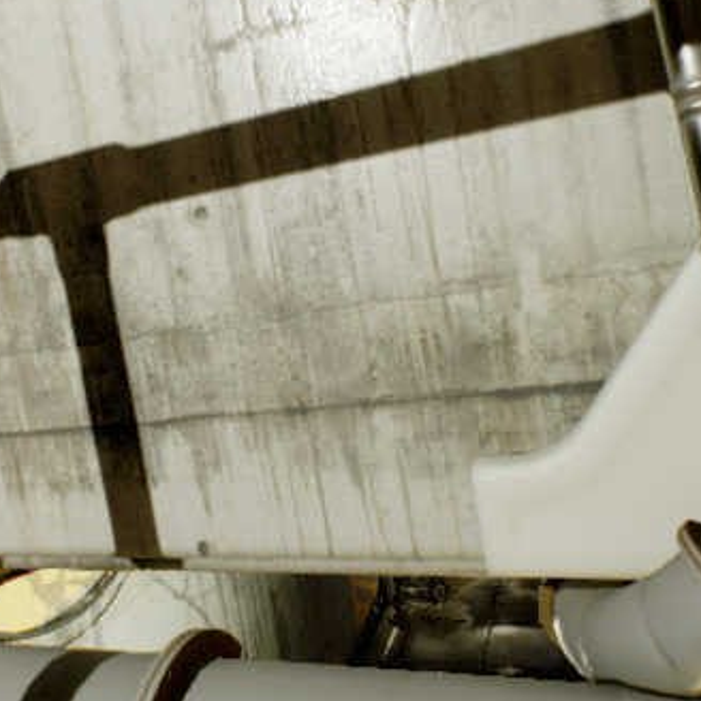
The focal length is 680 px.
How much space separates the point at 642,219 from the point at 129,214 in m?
1.48

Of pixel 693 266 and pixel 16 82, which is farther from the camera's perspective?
pixel 16 82

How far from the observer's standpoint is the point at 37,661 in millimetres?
2104

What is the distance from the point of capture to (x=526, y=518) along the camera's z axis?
182cm

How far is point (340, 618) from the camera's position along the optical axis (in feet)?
42.3

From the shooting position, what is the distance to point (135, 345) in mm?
2205

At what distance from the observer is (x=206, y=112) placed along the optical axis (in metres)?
1.98

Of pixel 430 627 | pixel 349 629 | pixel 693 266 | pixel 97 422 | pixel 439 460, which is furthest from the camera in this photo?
pixel 430 627

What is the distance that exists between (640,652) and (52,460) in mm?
1899

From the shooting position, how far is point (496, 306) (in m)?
1.84

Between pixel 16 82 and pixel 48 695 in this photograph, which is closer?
pixel 48 695

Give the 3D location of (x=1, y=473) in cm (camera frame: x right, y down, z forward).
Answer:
(-130, 45, 248)

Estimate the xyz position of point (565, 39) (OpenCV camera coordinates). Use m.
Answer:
(0.52, -0.77, 1.67)

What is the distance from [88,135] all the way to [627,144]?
1587 mm

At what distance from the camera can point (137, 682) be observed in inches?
76.3

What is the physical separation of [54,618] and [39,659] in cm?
477

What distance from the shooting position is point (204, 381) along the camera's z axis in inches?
84.8

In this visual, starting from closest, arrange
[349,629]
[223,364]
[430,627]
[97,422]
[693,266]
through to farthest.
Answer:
[693,266]
[223,364]
[97,422]
[349,629]
[430,627]

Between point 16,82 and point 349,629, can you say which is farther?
point 349,629

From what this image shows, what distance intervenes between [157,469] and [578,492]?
4.30ft

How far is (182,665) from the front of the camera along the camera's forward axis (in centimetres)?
191

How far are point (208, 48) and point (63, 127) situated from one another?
0.58m

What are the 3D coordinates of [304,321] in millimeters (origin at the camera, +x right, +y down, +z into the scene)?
(-140, -89, 2013)
